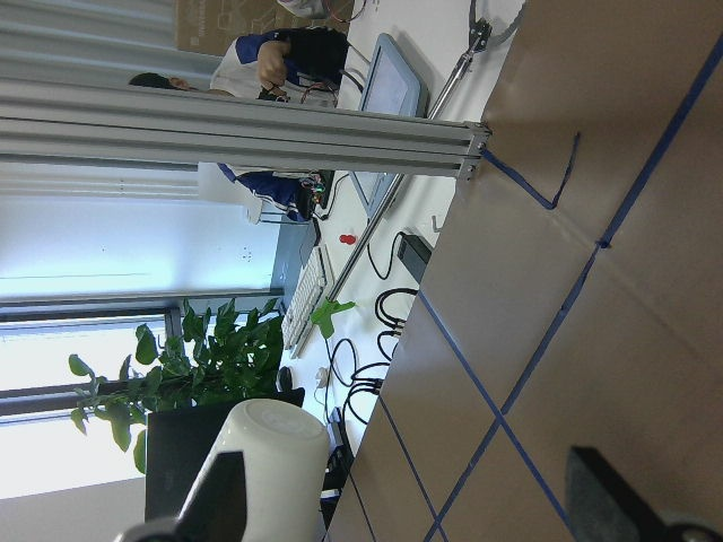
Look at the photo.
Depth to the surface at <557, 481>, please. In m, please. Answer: around 0.549 m
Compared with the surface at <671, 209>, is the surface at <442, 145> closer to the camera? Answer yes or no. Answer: no
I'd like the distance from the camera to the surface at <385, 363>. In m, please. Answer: around 0.966 m
